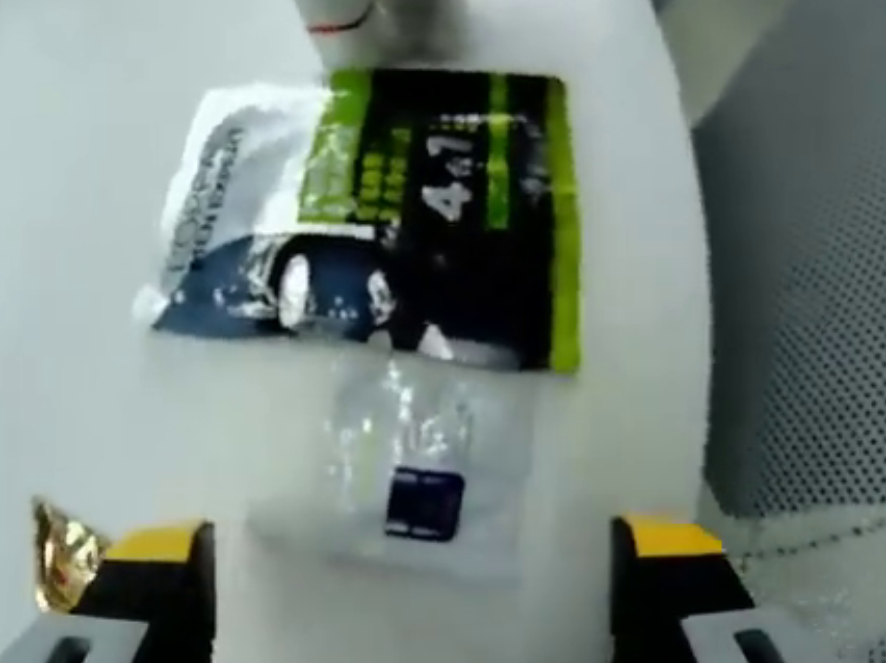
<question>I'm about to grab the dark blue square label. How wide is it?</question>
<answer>2.1 cm</answer>
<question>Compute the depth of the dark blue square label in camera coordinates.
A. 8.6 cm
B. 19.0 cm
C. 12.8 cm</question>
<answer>C.</answer>
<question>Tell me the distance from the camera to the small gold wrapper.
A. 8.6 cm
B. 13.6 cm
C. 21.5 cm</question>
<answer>B.</answer>
